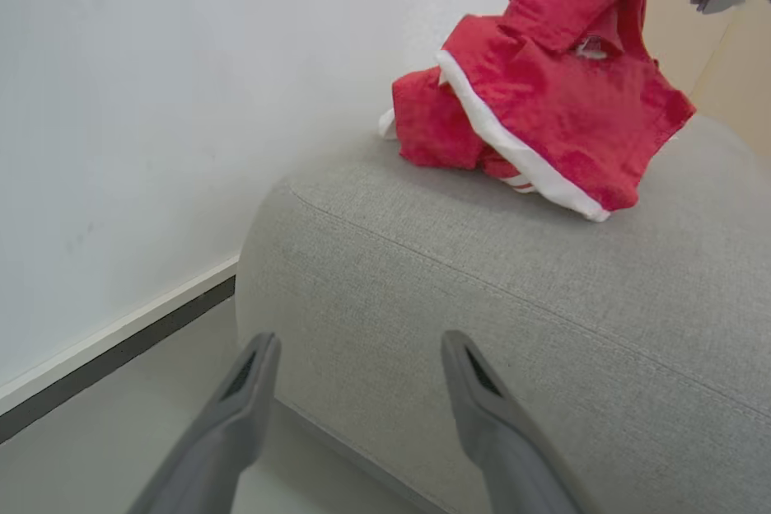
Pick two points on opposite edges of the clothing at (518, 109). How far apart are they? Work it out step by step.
Physical span ~ 22.8 cm
Edge pixels: (393, 109), (693, 109)
Apparent span = 693 - 393 = 300 px
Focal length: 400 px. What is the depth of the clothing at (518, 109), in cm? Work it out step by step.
Distance from the camera = focal length * physical span / apparent span = 400 * 22.8 / 300 = 30.4 cm
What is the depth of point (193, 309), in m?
0.643
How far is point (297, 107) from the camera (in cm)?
64.9
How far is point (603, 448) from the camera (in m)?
0.257
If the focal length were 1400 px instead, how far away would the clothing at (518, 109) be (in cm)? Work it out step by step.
Distance from the camera = focal length * physical span / apparent span = 1400 * 22.8 / 300 = 106.4 cm
